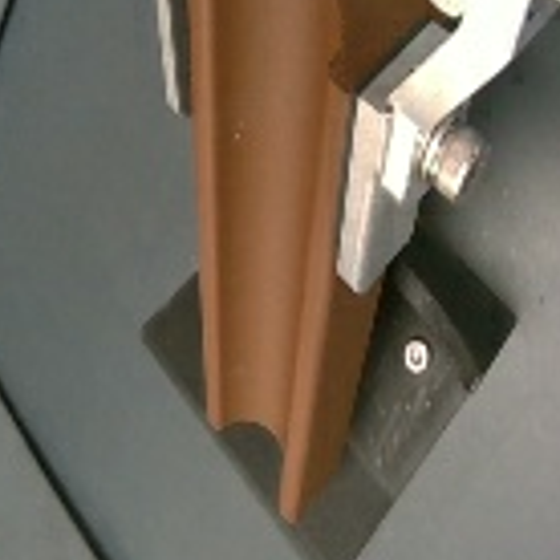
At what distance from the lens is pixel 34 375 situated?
378mm

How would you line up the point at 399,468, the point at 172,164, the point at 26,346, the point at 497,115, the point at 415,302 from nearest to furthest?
the point at 415,302 → the point at 497,115 → the point at 399,468 → the point at 172,164 → the point at 26,346

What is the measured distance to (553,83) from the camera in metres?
0.237

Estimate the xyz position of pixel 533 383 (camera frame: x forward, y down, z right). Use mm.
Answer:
(249, 30, 98)

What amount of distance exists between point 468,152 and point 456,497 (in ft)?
0.621

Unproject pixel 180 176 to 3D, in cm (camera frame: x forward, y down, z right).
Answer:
(31.5, -3.9, -5.0)

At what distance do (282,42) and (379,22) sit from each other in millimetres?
29

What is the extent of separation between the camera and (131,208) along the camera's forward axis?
1.087ft

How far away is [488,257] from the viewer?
0.253 metres

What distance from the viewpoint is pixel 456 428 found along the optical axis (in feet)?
0.867

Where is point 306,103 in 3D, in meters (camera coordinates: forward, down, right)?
(0.148, -0.031, 0.006)

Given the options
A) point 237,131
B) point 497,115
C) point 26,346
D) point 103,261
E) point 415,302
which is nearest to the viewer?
point 237,131

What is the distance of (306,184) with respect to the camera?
0.164m

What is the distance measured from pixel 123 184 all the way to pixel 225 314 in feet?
0.500

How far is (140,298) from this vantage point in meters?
0.334

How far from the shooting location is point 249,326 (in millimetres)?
205

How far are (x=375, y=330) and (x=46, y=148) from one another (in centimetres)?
20.7

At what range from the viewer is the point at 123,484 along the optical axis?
0.352 metres

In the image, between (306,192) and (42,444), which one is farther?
(42,444)

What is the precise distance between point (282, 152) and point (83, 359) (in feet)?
0.771

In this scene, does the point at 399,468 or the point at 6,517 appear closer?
the point at 399,468

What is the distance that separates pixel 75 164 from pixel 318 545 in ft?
0.666

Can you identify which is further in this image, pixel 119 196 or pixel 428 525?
pixel 119 196
